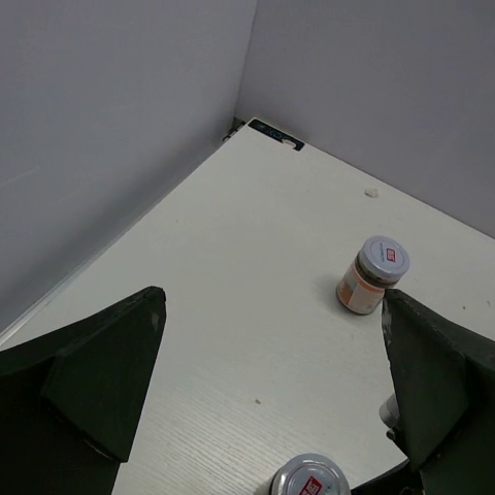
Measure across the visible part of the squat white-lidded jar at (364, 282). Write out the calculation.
Physical size: about 10.6 cm
Edge pixels: (345, 306), (397, 243)
Size in pixels = sqrt((397 - 345)^2 + (306 - 243)^2) = 82 px
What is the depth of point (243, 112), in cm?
78.8
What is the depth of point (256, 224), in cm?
60.2
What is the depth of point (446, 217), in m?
0.750
